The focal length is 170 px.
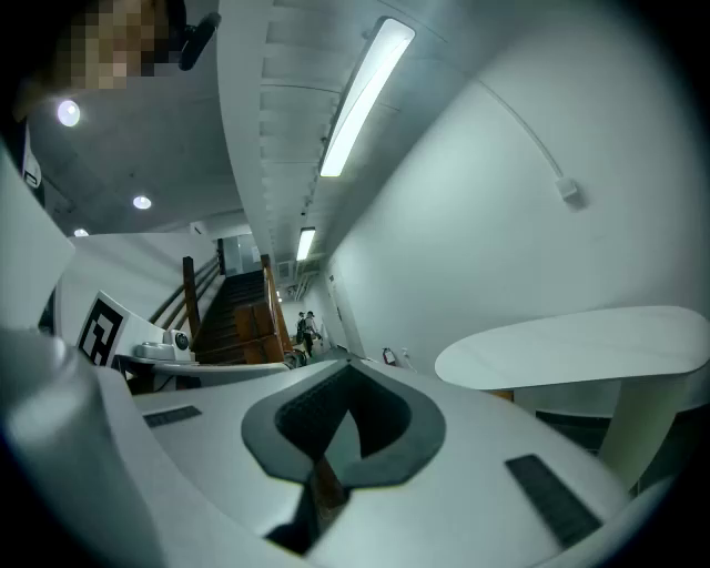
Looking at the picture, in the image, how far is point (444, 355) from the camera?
767mm

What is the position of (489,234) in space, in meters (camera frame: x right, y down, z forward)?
(0.774, -0.264, 0.788)

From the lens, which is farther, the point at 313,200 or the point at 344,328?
the point at 344,328

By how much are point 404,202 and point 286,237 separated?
2135mm

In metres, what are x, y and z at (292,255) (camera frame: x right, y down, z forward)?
(-1.355, -0.549, 3.521)

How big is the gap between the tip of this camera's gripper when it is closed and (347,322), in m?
3.484

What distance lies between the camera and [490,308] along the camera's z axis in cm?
87.1

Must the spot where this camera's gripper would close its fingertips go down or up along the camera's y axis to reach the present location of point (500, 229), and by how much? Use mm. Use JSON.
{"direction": "up", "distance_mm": 335}

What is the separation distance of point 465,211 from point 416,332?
1194mm

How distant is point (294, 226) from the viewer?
249.1 centimetres

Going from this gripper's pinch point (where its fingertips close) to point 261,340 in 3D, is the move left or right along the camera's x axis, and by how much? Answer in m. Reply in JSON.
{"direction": "left", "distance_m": 0.397}

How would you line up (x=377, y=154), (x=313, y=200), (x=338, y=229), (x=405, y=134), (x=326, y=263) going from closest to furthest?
1. (x=405, y=134)
2. (x=377, y=154)
3. (x=313, y=200)
4. (x=338, y=229)
5. (x=326, y=263)

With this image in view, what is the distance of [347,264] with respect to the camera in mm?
2773

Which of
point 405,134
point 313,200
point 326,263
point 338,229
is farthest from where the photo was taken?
point 326,263

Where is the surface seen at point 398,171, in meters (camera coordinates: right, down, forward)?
(0.385, -0.948, 1.276)

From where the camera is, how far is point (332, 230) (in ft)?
9.943

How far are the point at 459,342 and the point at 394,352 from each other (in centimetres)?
138.1

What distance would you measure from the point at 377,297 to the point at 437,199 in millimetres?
1393

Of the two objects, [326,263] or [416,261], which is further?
[326,263]

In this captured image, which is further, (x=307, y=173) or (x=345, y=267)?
(x=345, y=267)

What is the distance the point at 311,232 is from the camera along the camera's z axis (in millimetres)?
2199

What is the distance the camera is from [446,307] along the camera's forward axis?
120.6 cm

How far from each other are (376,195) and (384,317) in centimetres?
146.0

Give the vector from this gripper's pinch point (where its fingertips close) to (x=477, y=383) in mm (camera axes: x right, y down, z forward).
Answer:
(440, 307, 349)

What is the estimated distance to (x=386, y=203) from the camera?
5.051ft

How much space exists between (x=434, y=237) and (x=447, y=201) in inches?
11.21

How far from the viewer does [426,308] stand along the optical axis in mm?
1413
